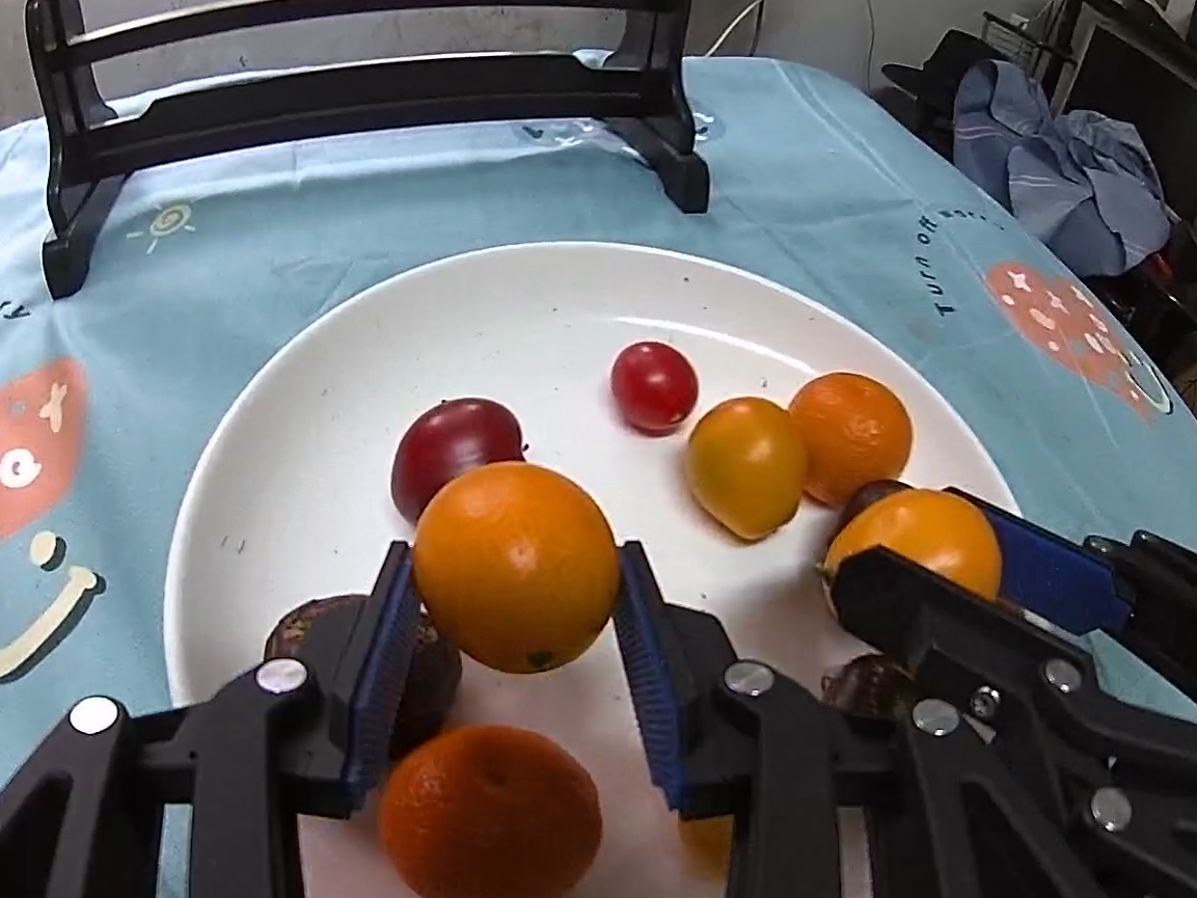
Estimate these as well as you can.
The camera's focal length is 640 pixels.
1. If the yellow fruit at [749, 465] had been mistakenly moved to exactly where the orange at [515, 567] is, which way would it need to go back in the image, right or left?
Right
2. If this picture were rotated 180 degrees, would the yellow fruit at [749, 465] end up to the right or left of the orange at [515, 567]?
Left
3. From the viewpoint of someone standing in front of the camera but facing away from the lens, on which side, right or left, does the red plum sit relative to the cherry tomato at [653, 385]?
Left
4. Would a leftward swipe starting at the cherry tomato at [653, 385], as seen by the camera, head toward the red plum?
Yes
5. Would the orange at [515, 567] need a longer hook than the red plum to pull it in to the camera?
No
